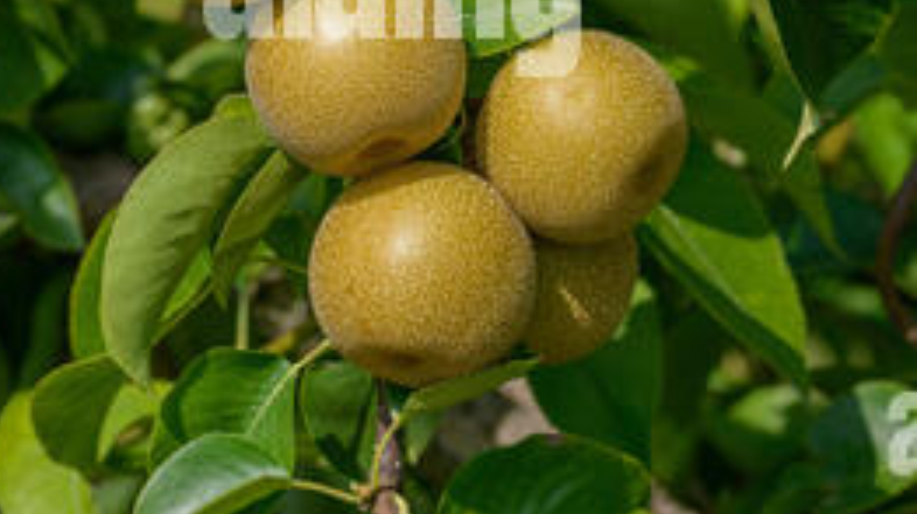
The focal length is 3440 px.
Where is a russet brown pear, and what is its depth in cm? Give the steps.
Location: (421, 274)
Endpoints: (313, 257), (533, 291)
Span in the image = sqrt((533 - 313)^2 + (291 - 257)^2) = 223 px
Physical span ≈ 6.9 cm
Distance = focal length * physical span / span in the image = 3440 * 6.9 / 223 = 106.4 cm
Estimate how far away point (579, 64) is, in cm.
109.5
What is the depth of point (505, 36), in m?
1.110
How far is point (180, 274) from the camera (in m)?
1.120
